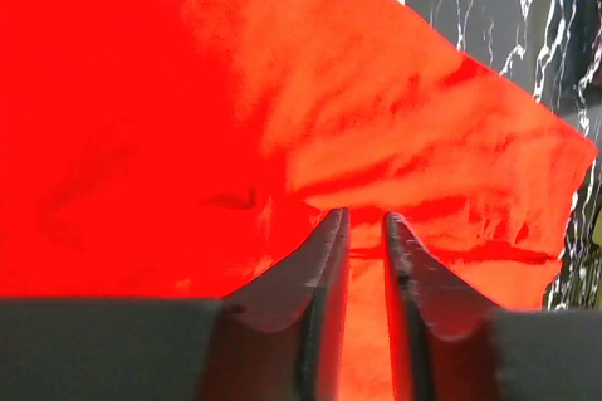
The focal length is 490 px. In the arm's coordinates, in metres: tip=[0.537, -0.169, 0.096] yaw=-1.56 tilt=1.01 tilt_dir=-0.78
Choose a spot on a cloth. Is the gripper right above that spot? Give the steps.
Cloth: at (195, 82)
Where the gripper would land: (233, 179)
Error right in the image: about -0.014 m
Error up in the image: about 0.038 m
Image right, in the arm's axes = (cos(yaw), sin(yaw)) = (cos(-1.56), sin(-1.56)) = (0.011, -1.000)
Image up, in the arm's axes = (-sin(yaw), cos(yaw)) = (1.000, 0.011)
Move = error right * image right + error up * image up = -0.014 * (0.011, -1.000) + 0.038 * (1.000, 0.011) = (0.038, 0.014) m
Target = tip + move = (0.537, -0.169) + (0.038, 0.014) = (0.575, -0.155) m
Length of the move = sqrt(0.038^2 + 0.014^2) = 0.040 m
Lined up (within 0.02 m)? 0.040 >= 0.02, so no
